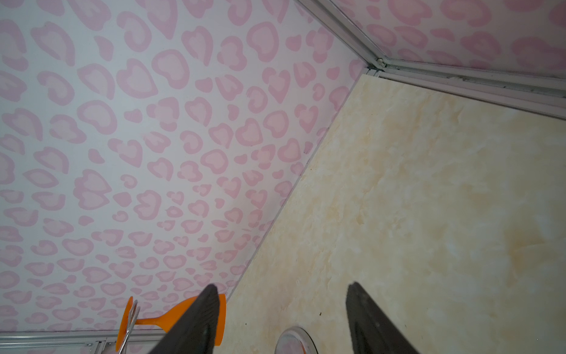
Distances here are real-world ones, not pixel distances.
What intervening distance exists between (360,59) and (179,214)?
2.136ft

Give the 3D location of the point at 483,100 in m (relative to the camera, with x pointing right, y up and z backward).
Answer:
(0.283, 0.101, -0.293)

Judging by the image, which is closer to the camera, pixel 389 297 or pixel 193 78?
pixel 389 297

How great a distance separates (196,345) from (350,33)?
572 mm

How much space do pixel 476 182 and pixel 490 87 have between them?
14.2 centimetres

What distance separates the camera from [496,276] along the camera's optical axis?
0.228m

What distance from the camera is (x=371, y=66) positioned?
53.1 cm

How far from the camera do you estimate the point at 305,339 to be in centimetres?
41.3

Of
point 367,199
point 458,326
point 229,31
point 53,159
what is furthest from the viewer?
point 53,159

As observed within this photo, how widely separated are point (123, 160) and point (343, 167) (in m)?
0.542

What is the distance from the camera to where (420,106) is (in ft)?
1.178

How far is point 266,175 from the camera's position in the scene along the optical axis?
627 mm

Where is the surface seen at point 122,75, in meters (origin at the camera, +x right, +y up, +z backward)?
(-0.337, 0.198, -0.424)

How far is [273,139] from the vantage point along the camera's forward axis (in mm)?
576

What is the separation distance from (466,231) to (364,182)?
17.6cm

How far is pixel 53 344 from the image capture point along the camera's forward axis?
0.683m

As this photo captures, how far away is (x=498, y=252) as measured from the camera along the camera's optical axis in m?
0.232

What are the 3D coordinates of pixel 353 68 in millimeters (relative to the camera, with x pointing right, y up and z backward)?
(185, 264, -539)

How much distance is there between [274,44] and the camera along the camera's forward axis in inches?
18.32

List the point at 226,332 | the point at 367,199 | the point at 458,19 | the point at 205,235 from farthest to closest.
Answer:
the point at 226,332 > the point at 205,235 > the point at 367,199 > the point at 458,19

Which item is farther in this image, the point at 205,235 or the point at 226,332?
the point at 226,332

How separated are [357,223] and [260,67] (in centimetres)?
39.0

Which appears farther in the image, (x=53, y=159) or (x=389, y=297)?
(x=53, y=159)
